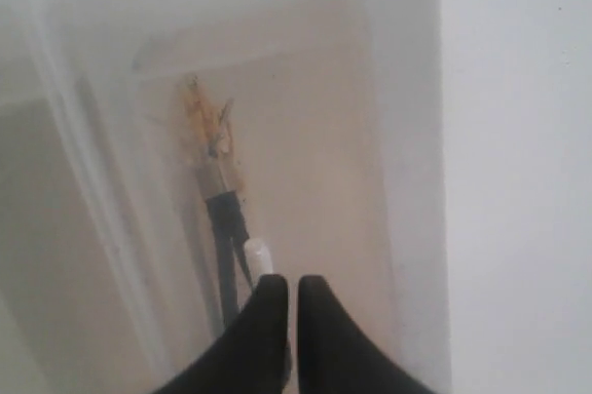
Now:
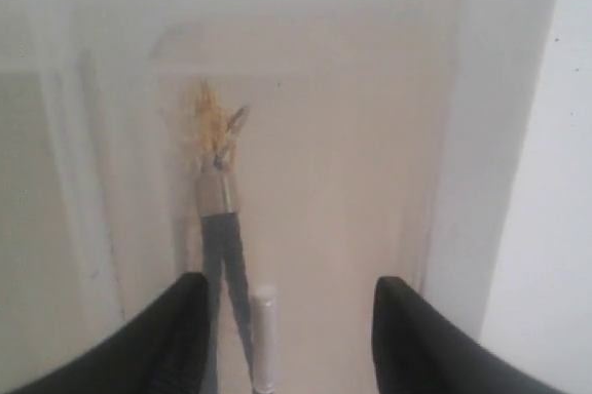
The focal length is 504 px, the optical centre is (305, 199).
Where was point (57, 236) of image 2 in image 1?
[88, 232]
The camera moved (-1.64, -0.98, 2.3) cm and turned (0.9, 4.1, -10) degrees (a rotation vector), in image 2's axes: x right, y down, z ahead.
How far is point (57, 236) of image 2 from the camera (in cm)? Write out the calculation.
Match in image 1: (88, 232)
Lens distortion: small
Without the rotation = (88, 232) rotated by (-0.9, -4.1, 10) degrees = (41, 198)
Parallax in y = 198 - 236 = -38 px
Pixels from centre = 198 - 199 = -1 px
Depth = (focal length · move down - pixels from centre · move ahead) / parallax = (504 · (-0.98) - (-1) · 2.3) / (-38) = (-493.92 - (-2.3)) / (-38) = -491.62 / (-38) = 12.9 cm
